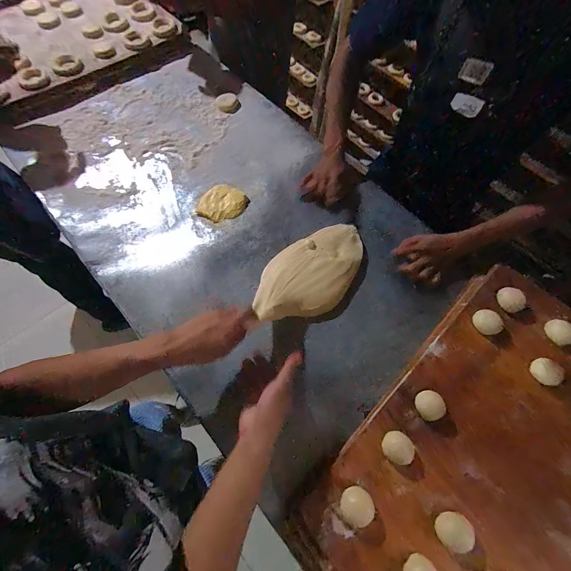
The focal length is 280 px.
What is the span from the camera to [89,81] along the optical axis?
79.2cm

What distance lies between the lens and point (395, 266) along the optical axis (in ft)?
1.970

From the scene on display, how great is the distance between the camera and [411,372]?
0.497 m

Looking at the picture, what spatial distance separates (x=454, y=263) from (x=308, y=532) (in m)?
0.541

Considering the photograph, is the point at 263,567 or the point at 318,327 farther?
the point at 263,567

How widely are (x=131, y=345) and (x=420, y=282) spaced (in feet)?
1.777

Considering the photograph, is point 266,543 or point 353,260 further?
point 266,543

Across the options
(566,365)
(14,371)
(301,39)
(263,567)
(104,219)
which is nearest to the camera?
(14,371)

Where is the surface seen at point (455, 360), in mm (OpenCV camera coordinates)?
(304, 134, 512)

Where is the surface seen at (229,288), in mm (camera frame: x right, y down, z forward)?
(-118, 6, 579)

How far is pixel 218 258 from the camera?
583 mm

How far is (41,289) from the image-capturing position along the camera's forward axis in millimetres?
1611

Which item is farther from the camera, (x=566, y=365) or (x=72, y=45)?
(x=72, y=45)

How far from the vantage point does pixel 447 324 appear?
0.542 m

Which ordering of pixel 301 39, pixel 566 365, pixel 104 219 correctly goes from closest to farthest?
pixel 566 365 → pixel 104 219 → pixel 301 39

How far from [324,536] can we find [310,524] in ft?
0.075

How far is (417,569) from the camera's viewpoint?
0.381 meters

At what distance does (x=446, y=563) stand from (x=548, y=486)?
19.5 centimetres

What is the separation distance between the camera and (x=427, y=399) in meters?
0.461

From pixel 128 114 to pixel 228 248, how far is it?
20.54 inches

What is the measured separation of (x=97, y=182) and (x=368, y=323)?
0.698 m

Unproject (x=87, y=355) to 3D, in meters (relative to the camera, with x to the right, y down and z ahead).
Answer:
(-0.272, 0.096, 0.374)

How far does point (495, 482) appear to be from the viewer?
0.438 m
